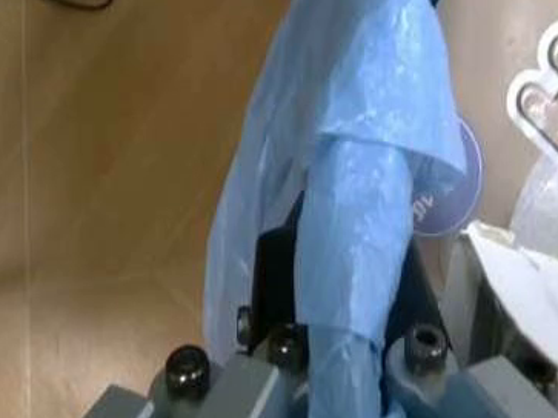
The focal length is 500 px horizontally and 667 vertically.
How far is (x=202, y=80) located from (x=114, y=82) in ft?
0.49

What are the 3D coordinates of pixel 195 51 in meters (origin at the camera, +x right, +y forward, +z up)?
(-0.149, 0.906, 0.212)

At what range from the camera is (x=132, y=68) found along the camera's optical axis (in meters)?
0.88

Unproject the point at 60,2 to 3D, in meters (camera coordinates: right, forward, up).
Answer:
(-0.387, 0.894, 0.274)

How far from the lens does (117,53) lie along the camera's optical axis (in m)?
0.89

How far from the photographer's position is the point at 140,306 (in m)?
0.80

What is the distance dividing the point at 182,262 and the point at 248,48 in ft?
1.04

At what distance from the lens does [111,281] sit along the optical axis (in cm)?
80.1

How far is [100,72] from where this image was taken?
2.870 feet

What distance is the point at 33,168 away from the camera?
0.82m

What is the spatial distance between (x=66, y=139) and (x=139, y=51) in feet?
0.56

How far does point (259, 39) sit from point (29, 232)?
46.2 centimetres

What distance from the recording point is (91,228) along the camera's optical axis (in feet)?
2.67

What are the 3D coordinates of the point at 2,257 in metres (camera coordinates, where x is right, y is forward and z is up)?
(-0.434, 0.787, -0.057)

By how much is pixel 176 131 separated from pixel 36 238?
0.26 meters

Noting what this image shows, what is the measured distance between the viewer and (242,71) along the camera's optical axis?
2.981ft

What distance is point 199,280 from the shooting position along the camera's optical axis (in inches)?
32.08

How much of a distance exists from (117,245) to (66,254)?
79 millimetres
